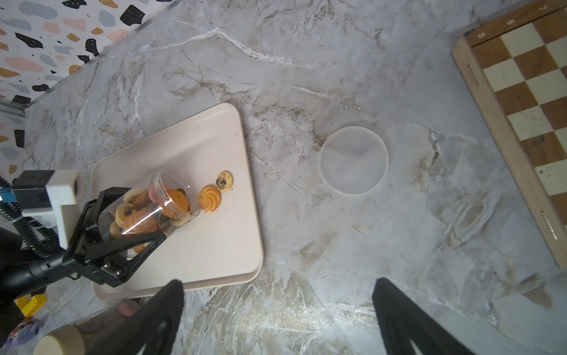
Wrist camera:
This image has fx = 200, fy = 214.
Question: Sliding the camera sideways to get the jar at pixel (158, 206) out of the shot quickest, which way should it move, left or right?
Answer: right

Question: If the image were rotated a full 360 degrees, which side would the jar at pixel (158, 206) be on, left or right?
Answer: left

